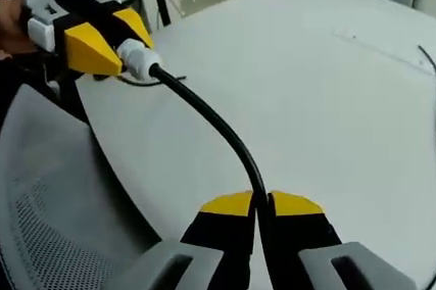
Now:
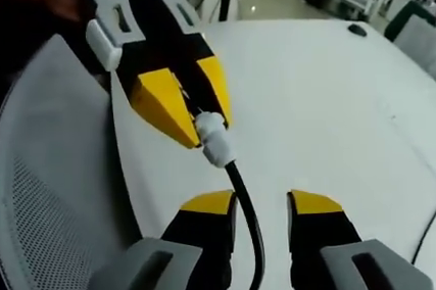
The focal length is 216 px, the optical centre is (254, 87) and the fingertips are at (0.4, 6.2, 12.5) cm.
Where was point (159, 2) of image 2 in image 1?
out of view
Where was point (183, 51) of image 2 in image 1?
[101, 12]
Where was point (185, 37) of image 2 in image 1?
[101, 4]
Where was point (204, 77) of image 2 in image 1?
[120, 21]
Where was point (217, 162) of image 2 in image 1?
[139, 72]
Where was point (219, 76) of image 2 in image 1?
[134, 18]
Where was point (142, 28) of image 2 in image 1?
[65, 8]
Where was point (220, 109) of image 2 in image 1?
[138, 38]
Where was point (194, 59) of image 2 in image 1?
[111, 14]
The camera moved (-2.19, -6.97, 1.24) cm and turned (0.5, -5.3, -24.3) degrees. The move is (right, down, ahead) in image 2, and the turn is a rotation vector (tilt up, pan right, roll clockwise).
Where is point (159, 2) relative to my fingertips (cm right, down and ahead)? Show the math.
Same point in image 1: out of view, so can't triangulate
Estimated depth ≈ 14.1 cm
Right of the camera ≈ -7.0 cm
Down from the camera ≈ -6.3 cm
Offset = (right, down, depth) − fingertips = (-7.0, -6.3, 14.1) − (0.4, 6.2, 12.5) = (-7.4, -12.5, 1.6) cm
Between the fingers? no
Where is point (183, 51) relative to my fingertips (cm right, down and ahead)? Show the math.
Same point in image 1: (101, 12)
Lens distortion: too large to triangulate
Estimated depth ≈ 13.9 cm
Right of the camera ≈ -4.8 cm
Down from the camera ≈ -2.4 cm
Offset = (right, down, depth) − fingertips = (-4.8, -2.4, 13.9) − (0.4, 6.2, 12.5) = (-5.2, -8.6, 1.4) cm
Between the fingers? no
